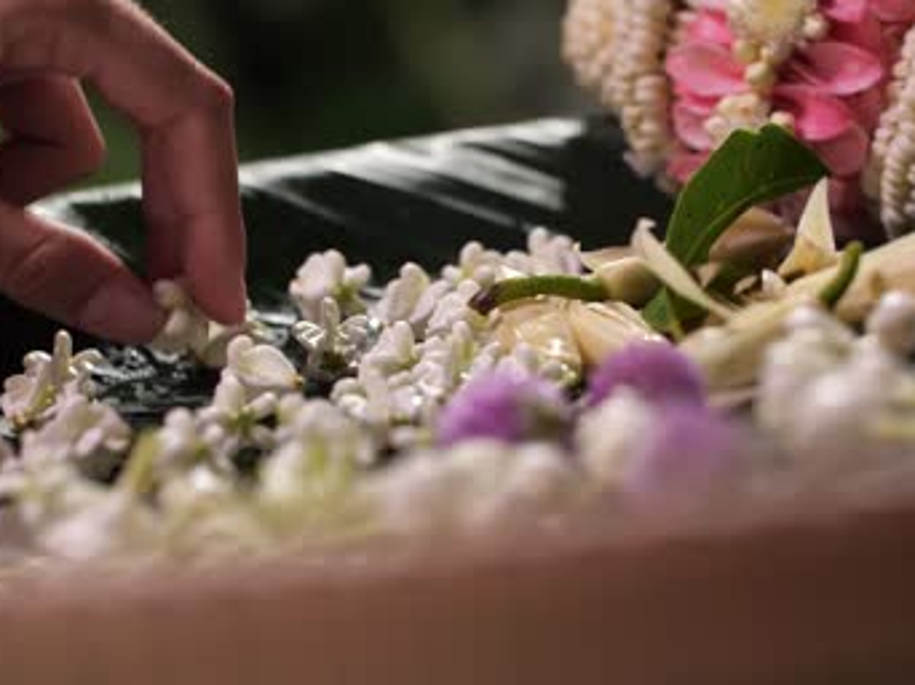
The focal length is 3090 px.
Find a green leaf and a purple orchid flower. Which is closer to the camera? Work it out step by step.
Green leaf: at (729, 202), depth ≈ 63.4 cm
Purple orchid flower: at (504, 410), depth ≈ 48.9 cm
Compare the depths: 48.9 < 63.4
Closer to the camera: purple orchid flower
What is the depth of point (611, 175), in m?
0.816
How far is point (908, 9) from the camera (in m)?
0.730
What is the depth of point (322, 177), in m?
0.803
